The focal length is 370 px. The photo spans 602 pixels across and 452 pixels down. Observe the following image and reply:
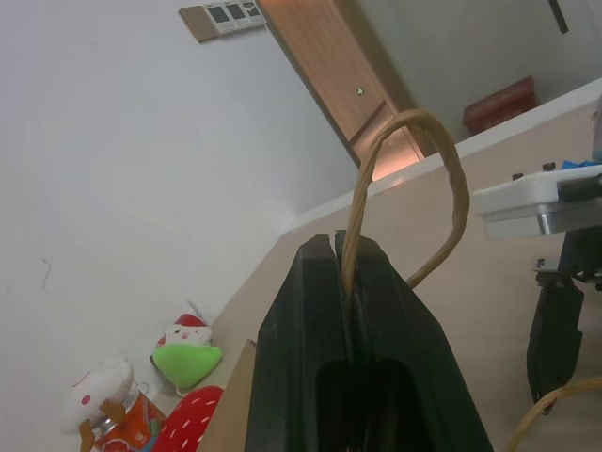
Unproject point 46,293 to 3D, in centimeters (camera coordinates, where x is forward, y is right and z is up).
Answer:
(55.0, -38.1, -10.0)

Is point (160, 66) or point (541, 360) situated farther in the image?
point (160, 66)

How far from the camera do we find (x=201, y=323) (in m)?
0.620

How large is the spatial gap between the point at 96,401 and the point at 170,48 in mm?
800

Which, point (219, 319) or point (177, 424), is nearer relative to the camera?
point (177, 424)

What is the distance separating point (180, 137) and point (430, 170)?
54.4 cm

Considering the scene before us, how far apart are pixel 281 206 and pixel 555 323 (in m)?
0.817

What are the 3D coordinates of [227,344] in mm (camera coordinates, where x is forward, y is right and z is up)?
(601, -121, -191)

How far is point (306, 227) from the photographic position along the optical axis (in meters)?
0.898

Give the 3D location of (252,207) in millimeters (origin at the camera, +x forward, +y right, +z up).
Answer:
(913, -121, 45)

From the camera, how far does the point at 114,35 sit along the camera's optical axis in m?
0.804

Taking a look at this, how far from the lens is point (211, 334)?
0.584 metres

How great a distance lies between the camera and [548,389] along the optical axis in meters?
0.213

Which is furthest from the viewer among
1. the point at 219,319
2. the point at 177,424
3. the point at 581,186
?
the point at 219,319

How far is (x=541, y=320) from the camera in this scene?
209 mm

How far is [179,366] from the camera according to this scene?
53.3 centimetres

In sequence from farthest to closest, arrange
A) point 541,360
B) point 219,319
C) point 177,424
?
point 219,319 → point 177,424 → point 541,360

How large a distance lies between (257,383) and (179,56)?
0.997 meters

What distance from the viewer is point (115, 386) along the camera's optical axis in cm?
40.7

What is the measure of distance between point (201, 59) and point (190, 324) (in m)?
0.691

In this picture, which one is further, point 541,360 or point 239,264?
point 239,264

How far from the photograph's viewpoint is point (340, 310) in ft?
0.207

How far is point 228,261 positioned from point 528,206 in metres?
0.720
